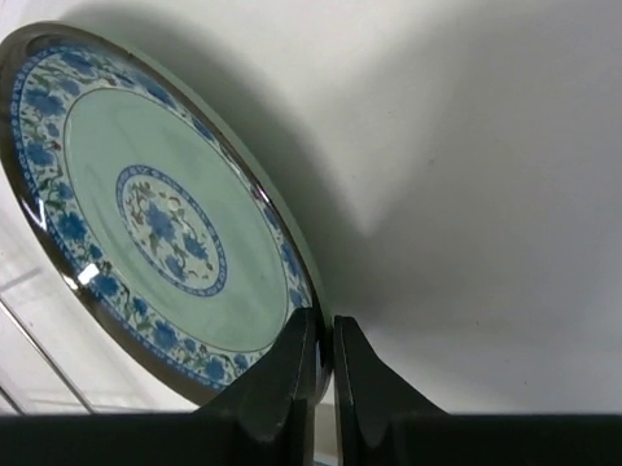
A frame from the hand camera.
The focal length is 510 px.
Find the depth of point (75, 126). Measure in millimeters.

Roughly 175 mm from the viewpoint.

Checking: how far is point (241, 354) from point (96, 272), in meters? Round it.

approx 0.08 m

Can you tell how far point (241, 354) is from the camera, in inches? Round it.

8 in or so.

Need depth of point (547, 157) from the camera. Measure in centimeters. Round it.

About 10 cm.

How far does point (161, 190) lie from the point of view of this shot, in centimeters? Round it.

It's about 17 cm away.

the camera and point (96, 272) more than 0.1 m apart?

yes

